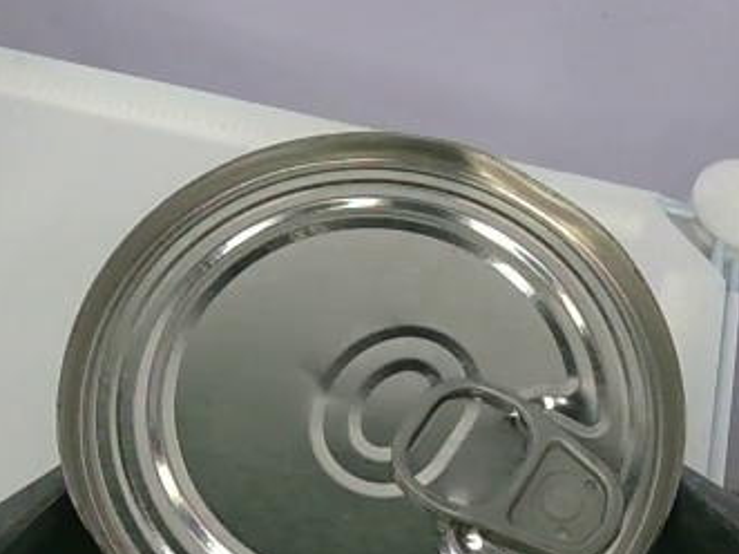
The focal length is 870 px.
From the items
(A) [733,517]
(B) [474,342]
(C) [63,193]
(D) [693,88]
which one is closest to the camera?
(A) [733,517]

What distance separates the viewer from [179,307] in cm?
12.2

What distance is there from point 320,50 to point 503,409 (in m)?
0.289

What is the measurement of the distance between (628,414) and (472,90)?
0.876 feet

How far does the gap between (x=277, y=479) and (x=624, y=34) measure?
0.857 feet

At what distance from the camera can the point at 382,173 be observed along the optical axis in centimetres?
13.5

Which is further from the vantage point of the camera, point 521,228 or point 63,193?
point 63,193

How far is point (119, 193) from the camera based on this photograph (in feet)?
0.902

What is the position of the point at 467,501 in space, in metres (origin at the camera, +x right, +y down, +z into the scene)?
(0.012, 0.028, 0.108)

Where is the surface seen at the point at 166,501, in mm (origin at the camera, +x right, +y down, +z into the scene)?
(-26, 29, 109)

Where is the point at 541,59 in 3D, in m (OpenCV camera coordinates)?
(0.066, -0.083, 0.344)

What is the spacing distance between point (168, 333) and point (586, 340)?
0.191 ft

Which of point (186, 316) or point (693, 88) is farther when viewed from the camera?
point (693, 88)

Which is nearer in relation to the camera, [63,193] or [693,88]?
[63,193]

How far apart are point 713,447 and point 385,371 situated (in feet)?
0.488

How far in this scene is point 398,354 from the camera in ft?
0.402

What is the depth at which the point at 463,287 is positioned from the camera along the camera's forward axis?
127 millimetres

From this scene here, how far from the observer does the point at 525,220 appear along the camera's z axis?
132 mm

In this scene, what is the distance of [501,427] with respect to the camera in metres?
0.114

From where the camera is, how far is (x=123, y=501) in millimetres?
108

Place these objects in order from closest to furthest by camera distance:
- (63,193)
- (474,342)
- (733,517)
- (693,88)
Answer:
(733,517)
(474,342)
(63,193)
(693,88)

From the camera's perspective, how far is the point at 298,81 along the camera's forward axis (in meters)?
0.394

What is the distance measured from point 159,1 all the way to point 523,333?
0.314m
